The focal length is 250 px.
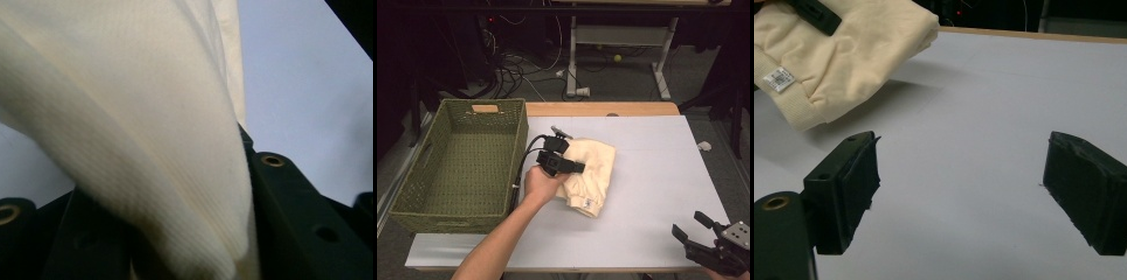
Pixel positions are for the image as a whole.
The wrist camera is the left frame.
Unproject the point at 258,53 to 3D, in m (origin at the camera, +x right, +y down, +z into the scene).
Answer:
(0.077, -0.094, 0.282)

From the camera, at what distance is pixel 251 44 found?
0.922 feet

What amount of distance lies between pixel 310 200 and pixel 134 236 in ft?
0.148

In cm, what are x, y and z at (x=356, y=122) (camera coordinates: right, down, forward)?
(20.8, -2.2, 33.2)

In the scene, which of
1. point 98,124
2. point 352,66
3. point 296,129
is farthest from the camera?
point 352,66

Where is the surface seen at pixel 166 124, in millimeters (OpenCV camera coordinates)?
(-5, -4, 62)

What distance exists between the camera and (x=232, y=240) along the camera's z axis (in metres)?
0.065

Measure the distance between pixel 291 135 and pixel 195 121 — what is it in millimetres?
229

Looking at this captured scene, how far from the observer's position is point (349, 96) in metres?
0.341

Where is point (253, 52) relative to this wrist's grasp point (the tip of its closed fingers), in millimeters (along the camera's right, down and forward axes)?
(77, -90, 172)

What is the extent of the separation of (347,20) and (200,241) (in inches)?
17.63

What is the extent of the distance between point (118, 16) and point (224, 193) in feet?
0.178

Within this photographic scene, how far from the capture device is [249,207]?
0.072m

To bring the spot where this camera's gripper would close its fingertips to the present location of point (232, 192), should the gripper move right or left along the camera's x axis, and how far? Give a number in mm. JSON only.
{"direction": "right", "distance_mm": 18}

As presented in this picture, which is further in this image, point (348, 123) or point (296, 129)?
point (348, 123)

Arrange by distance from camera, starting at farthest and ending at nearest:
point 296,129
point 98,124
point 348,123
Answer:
point 348,123
point 296,129
point 98,124

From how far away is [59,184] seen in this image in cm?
15.3

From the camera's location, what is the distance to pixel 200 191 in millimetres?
63

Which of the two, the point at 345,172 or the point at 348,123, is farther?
the point at 348,123

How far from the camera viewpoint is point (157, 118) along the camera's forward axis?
62 mm

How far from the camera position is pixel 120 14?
0.066 metres

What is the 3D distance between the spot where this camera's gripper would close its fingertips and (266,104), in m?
0.183

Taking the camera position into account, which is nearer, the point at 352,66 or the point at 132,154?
the point at 132,154

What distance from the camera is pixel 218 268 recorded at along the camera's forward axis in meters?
0.061

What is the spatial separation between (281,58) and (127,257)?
0.296 meters

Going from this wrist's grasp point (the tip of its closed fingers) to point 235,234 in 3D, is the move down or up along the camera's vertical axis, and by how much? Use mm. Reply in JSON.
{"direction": "down", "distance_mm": 28}

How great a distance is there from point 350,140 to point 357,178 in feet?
0.145
